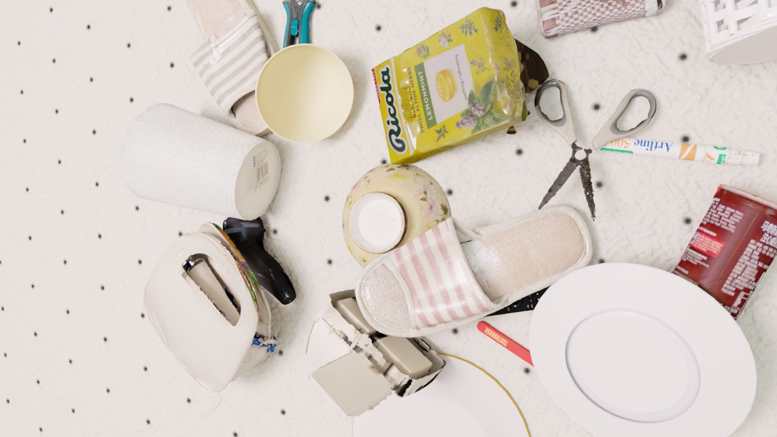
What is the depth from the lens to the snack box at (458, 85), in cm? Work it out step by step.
Edges: (380, 112), (519, 59)
Physical size across the view ~ 16.1 cm
Size in the image = sqrt((519 - 380)**2 + (112 - 59)**2) = 149 px
Focal length ~ 560 px
Depth = focal length * physical size / size in the image = 560 * 16.1 / 149 = 60.5 cm
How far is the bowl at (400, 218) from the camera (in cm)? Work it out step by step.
Edges: (345, 241), (442, 188)
Physical size across the view ~ 13.2 cm
Size in the image = sqrt((442 - 345)**2 + (241 - 188)**2) = 111 px
Depth = focal length * physical size / size in the image = 560 * 13.2 / 111 = 66.6 cm
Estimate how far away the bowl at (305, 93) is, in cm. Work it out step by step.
Edges: (304, 43), (304, 143)
Physical size across the view ~ 12.4 cm
Size in the image = 143 - 43 = 100 px
Depth = focal length * physical size / size in the image = 560 * 12.4 / 100 = 69.4 cm
